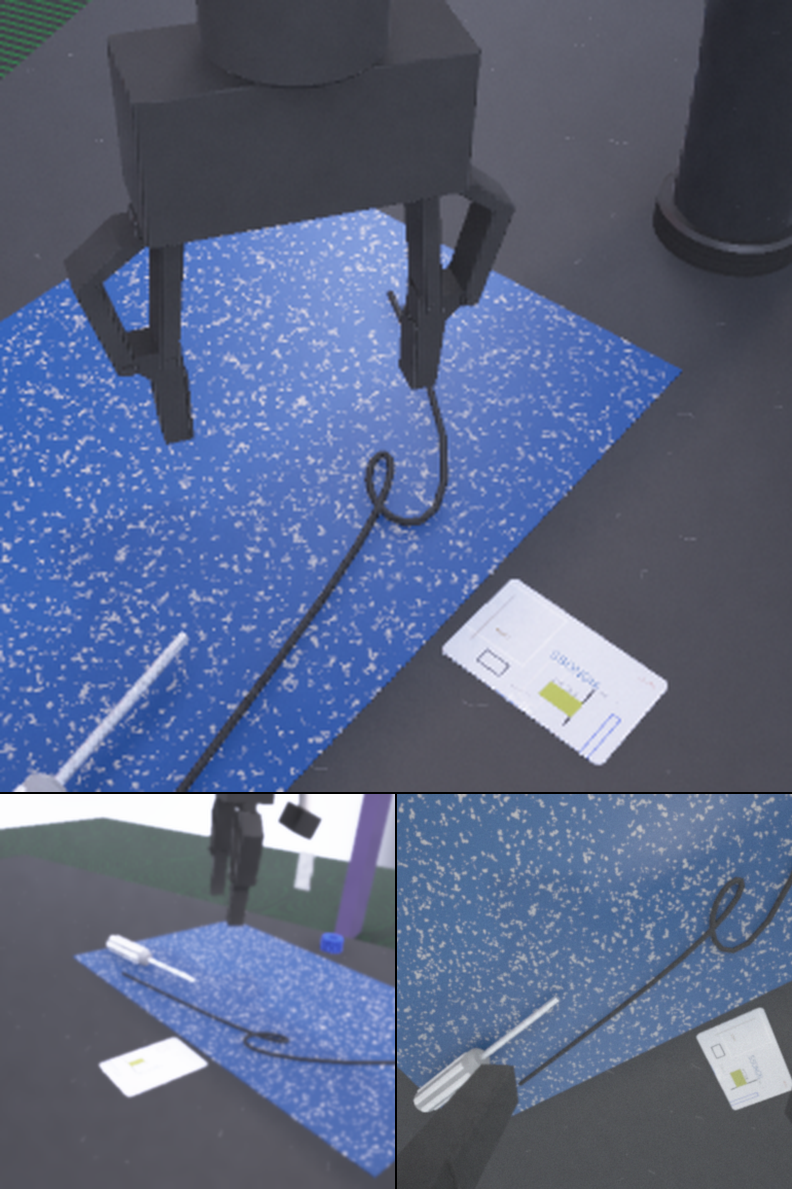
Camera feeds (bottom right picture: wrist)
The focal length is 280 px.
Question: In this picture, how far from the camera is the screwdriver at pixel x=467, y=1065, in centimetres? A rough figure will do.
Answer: Around 22 cm.

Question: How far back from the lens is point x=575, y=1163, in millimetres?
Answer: It's 281 mm away.

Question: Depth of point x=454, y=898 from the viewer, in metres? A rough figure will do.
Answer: That's 0.20 m.

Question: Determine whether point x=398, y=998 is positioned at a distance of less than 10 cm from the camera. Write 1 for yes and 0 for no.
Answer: 0

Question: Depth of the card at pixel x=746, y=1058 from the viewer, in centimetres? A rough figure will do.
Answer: About 22 cm from the camera.

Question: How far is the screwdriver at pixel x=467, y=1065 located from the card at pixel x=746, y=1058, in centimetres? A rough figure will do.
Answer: 22 cm

